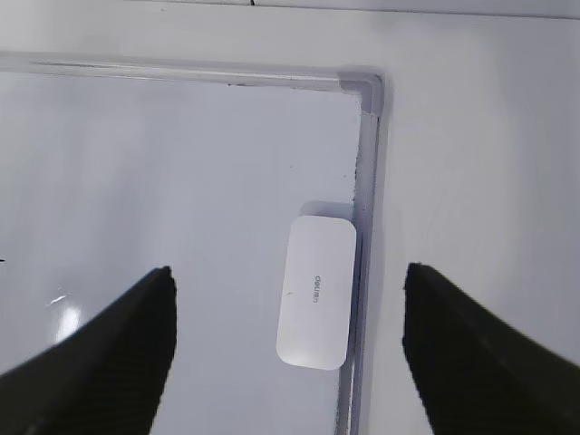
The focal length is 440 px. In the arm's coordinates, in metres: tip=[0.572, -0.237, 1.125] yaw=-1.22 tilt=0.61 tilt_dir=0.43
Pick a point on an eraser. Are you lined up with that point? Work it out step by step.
Eraser: at (316, 292)
Going straight down, the gripper lands at: (298, 287)
Gap right in the picture: about 0.015 m
Gap up in the picture: about -0.005 m
Picture right, in the arm's axes = (cos(yaw), sin(yaw)) = (cos(-1.22), sin(-1.22)) = (0.344, -0.939)
Picture up, in the arm's axes = (-sin(yaw), cos(yaw)) = (0.939, 0.344)
Move = gap right * picture right + gap up * picture up = 0.015 * (0.344, -0.939) + (-0.005) * (0.939, 0.344) = (0.000, -0.016) m
Target = tip + move = (0.572, -0.237) + (0.000, -0.016) = (0.572, -0.253) m
Distance to move = sqrt(0.000^2 + (-0.016)^2) = 0.016 m
Lined up (within 0.02 m)? 0.016 < 0.02, so yes
